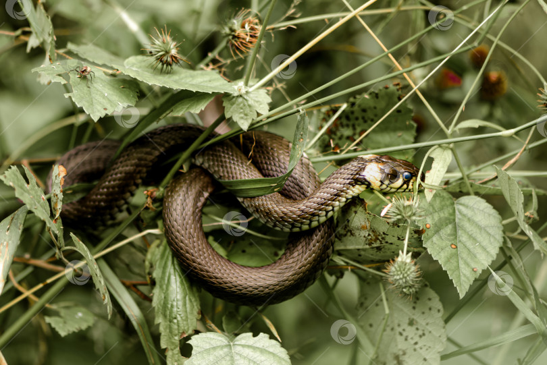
[INFO] width across the holey leaf with insect damage at <462, 236>: 3 cm
[INFO] the holey leaf with insect damage at <462, 236> to the nettle leaf at <172, 297> dist: 13 cm
[INFO] the holey leaf with insect damage at <462, 236> depth (from camera): 23 cm
